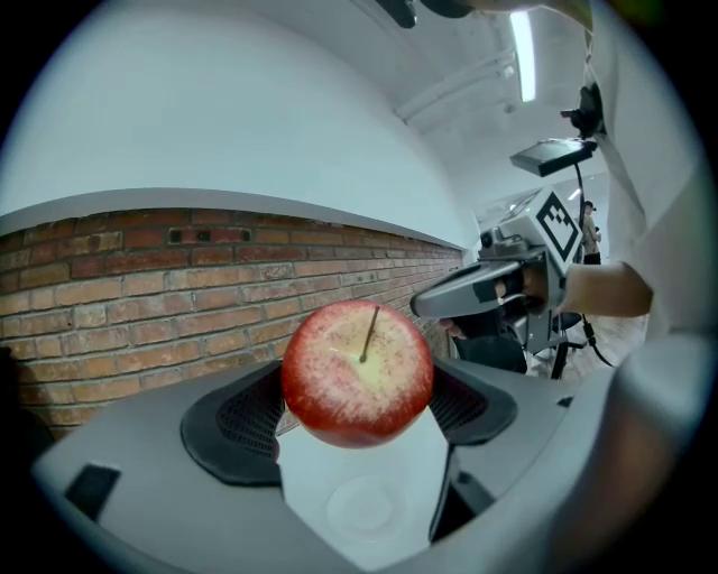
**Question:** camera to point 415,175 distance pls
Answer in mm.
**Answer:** Approximately 1159 mm.

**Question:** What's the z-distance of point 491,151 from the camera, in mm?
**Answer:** Approximately 1983 mm.

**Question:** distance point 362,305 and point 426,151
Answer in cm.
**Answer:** Looks like 254.7 cm.

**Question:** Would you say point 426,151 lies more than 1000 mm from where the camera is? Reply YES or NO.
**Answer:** YES

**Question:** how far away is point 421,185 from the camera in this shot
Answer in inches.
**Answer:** It's roughly 47.1 in from the lens.

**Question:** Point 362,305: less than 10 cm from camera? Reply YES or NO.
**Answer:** YES

